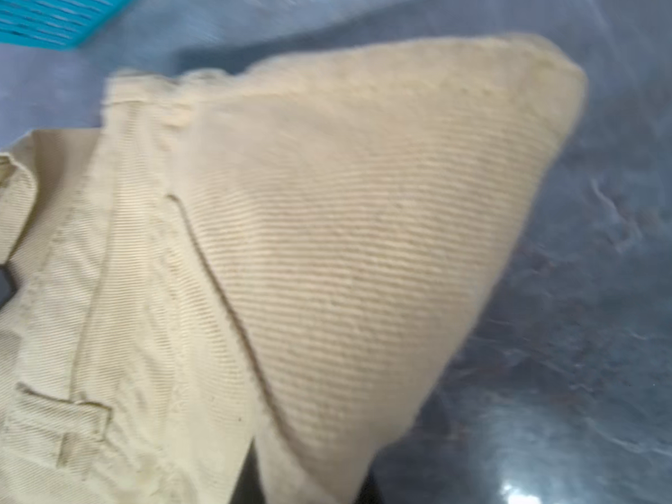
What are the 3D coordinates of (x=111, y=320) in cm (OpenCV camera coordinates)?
(-10.5, 2.9, 16.9)

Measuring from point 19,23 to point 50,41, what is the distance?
3.0 cm

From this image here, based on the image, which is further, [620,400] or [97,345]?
[97,345]

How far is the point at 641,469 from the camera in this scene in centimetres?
13.2

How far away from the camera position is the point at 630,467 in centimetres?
13.3

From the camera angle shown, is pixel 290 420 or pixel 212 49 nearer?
pixel 290 420

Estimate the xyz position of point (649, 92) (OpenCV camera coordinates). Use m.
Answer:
(0.099, -0.048, 0.128)

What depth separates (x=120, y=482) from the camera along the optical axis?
6.78 inches

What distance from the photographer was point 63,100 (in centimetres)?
27.9

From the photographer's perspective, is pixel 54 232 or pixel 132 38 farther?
pixel 132 38

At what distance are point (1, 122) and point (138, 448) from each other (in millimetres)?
359

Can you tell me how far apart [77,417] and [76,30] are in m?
0.249

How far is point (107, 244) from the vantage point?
169 mm

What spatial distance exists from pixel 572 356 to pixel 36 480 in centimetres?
24.0

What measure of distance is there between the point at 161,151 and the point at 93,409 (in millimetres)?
116

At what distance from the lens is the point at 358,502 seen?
0.068 metres

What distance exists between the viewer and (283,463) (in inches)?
2.81

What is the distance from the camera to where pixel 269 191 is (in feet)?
0.296

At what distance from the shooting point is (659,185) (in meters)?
0.128

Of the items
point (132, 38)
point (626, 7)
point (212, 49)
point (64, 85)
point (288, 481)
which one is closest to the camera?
point (288, 481)

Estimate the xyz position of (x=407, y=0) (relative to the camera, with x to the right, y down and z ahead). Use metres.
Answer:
(0.030, -0.102, 0.159)

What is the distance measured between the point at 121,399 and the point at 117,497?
0.143 feet

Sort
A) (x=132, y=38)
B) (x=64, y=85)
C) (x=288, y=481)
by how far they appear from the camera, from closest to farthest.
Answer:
(x=288, y=481) → (x=132, y=38) → (x=64, y=85)
